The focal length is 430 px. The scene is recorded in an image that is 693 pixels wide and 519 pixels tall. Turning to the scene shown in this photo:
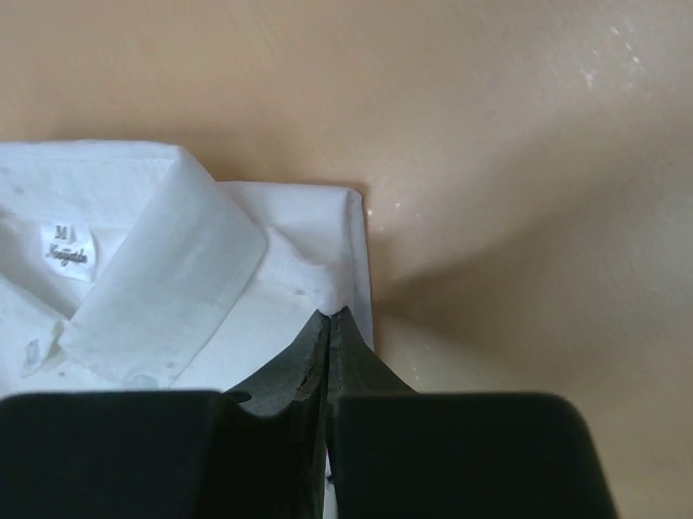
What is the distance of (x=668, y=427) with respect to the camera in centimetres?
12.6

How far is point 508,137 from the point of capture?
0.13m

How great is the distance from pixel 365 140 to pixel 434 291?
5.8 centimetres

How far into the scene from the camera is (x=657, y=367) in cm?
12.3

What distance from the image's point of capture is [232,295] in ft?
0.58

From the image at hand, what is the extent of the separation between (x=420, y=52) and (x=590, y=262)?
0.270 ft

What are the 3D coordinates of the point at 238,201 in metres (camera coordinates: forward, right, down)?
(0.170, -0.044, -0.024)

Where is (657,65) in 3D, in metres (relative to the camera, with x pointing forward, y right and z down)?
(0.109, 0.079, -0.051)

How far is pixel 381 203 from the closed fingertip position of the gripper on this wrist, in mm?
43

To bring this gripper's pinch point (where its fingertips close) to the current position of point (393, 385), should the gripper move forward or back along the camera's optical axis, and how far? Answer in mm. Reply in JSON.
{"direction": "back", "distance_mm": 67}

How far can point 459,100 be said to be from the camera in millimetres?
131

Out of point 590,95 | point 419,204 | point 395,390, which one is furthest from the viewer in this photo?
point 419,204

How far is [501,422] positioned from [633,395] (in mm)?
124

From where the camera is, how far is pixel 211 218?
0.516 feet

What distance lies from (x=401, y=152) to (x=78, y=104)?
0.558ft

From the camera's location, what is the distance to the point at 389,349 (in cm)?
16.2

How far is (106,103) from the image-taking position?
0.657 feet

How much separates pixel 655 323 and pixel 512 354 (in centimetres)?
4.1

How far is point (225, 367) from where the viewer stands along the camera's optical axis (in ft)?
0.61

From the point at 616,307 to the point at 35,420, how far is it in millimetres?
138

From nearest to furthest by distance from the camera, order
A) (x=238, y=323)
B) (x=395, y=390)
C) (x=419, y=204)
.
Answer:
(x=395, y=390), (x=419, y=204), (x=238, y=323)

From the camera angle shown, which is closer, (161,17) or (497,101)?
(497,101)

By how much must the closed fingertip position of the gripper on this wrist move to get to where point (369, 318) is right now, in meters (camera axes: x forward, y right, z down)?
(0.009, 0.013, 0.001)

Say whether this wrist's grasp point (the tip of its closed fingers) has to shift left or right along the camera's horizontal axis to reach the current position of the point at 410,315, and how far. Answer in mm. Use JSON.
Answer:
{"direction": "right", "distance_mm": 28}

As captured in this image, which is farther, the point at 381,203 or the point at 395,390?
the point at 381,203

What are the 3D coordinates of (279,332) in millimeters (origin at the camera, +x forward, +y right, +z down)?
(175, -28, 29)
